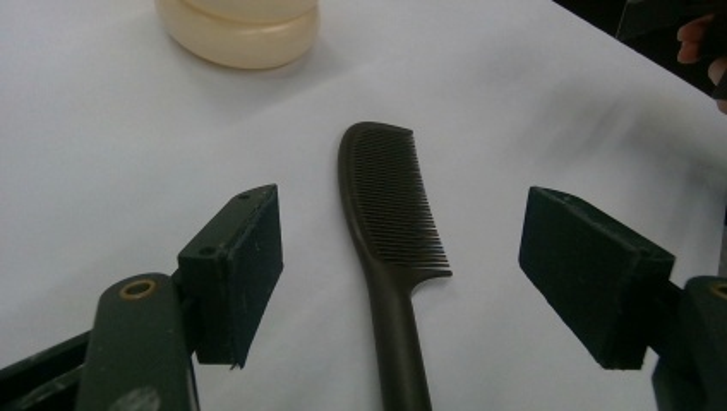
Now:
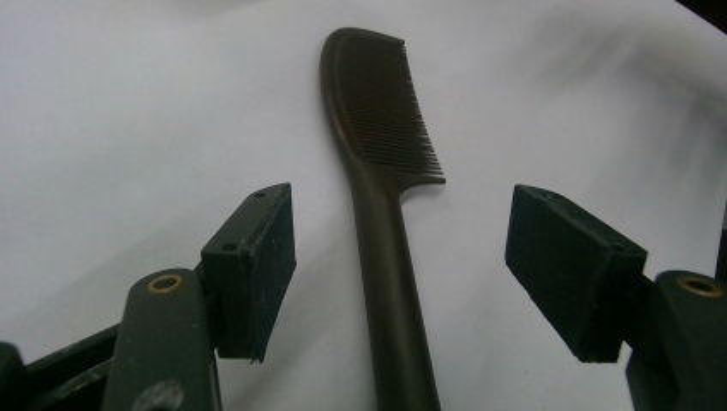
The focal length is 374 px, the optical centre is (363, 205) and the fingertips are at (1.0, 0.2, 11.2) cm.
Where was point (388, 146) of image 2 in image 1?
[399, 242]
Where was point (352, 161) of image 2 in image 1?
[369, 262]
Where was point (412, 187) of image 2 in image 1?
[421, 282]
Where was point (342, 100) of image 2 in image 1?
[358, 197]
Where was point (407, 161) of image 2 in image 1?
[416, 256]
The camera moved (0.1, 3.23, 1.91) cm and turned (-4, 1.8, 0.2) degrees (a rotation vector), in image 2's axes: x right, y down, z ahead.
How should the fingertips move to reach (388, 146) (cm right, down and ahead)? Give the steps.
Same point in image 1: (399, 242)
Lens distortion: small
Corrected for the turn = (399, 242) rotated by (4, -1.8, -0.2) degrees = (387, 216)
Parallax in y = 216 - 146 = 70 px
Pixels from centre = 216 - 205 = 11 px
Depth = (focal length × move down - pixels from centre × move ahead) / parallax = (374 × 3.23 - 11 × 1.91) / 70 = (1208.02 - 21.01) / 70 = 1187.01 / 70 = 17.0 cm
Right of the camera = (x - centre x) × depth / focal length = (388 - 363) × 17.0 / 374 = 1.1 cm
Down from the camera = (y - centre y) × depth / focal length = (146 - 205) × 17.0 / 374 = -2.7 cm
From the fingertips = (right, down, depth) - fingertips = (1.1, -2.7, 17.0) - (1.0, 0.2, 11.2) = (0.1, -2.9, 5.8) cm
Between the fingers? no
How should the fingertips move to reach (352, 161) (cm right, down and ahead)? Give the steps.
Same point in image 1: (369, 262)
Lens distortion: small
Corrected for the turn = (369, 262) rotated by (4, -1.8, -0.2) degrees = (357, 236)
Parallax in y = 236 - 161 = 75 px
Pixels from centre = 236 - 205 = 31 px
Depth = (focal length × move down - pixels from centre × move ahead) / parallax = (374 × 3.23 - 31 × 1.91) / 75 = (1208.02 - 59.21) / 75 = 1148.81 / 75 = 15.3 cm
Right of the camera = (x - centre x) × depth / focal length = (352 - 363) × 15.3 / 374 = -0.5 cm
Down from the camera = (y - centre y) × depth / focal length = (161 - 205) × 15.3 / 374 = -1.8 cm
From the fingertips = (right, down, depth) - fingertips = (-0.5, -1.8, 15.3) - (1.0, 0.2, 11.2) = (-1.5, -2.0, 4.1) cm
Between the fingers? no
